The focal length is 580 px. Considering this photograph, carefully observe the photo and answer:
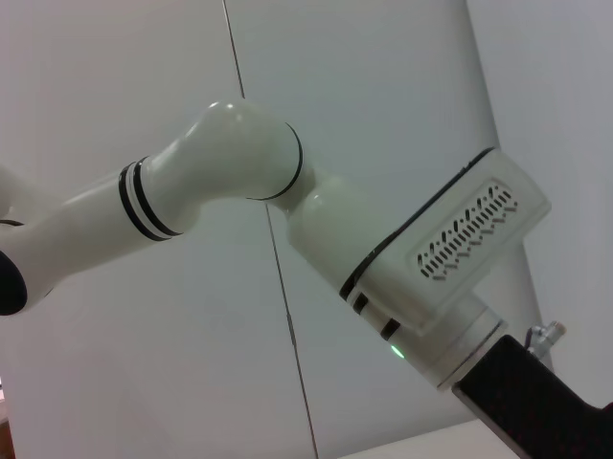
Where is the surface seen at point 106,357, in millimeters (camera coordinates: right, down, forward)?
(-293, 180, 830)

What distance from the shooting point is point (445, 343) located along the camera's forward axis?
37.8cm

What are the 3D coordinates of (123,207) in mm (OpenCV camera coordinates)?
(-132, -16, 405)

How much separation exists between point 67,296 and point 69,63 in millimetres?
334

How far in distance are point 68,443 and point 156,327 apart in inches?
7.74

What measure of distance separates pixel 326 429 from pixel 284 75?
1.746ft

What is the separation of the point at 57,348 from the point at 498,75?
75.0 cm

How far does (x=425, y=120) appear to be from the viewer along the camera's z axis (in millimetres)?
897

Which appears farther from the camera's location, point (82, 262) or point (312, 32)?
point (312, 32)

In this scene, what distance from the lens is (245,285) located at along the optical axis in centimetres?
85.8

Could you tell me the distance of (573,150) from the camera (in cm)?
74.6

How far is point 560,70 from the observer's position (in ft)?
2.419

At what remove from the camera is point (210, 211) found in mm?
855

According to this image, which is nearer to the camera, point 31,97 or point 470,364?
point 470,364

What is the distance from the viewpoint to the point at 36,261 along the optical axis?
415mm

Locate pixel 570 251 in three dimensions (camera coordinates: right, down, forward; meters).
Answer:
(0.349, 0.027, 0.792)

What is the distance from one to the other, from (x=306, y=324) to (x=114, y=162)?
366mm

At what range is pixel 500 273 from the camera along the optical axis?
0.908 m

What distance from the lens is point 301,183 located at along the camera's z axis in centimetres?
39.3

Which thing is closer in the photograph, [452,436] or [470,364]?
[470,364]

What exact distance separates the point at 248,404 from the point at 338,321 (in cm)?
17.7
